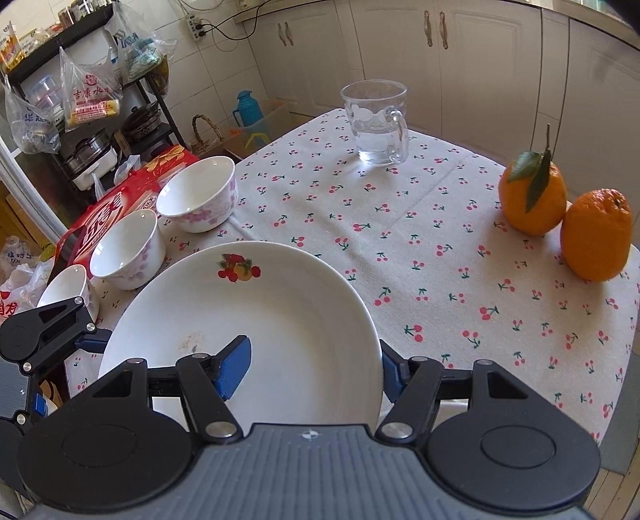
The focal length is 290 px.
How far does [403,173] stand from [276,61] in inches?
60.66

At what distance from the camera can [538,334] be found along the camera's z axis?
0.617 feet

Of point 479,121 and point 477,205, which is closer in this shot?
point 477,205

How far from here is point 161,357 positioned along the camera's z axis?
0.16 meters

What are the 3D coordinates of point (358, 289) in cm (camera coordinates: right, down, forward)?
(4.2, 1.2, 25.6)

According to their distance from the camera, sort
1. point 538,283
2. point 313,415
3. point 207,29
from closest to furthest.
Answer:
1. point 313,415
2. point 538,283
3. point 207,29

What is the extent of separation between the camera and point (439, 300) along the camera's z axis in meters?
0.23

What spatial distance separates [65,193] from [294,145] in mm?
1231

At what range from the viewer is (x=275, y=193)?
36.8 centimetres

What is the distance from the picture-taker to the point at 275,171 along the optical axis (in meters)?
0.40

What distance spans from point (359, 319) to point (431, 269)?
0.15 metres

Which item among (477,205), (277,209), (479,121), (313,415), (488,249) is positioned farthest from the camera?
(479,121)

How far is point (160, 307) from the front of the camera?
0.17 metres

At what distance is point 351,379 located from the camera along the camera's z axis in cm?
12.4

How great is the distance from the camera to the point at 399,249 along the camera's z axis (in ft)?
0.89

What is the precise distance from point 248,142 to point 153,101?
0.56m

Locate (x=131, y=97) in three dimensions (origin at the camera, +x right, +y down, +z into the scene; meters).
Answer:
(-0.957, -0.951, 1.179)

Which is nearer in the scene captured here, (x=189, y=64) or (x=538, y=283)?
(x=538, y=283)

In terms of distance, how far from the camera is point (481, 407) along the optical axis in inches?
2.34

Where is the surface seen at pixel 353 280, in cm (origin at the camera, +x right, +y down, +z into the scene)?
(3.8, 0.5, 26.3)

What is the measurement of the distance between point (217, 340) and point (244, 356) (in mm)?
54

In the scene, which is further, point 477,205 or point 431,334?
point 477,205

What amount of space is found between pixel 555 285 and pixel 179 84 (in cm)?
181.8
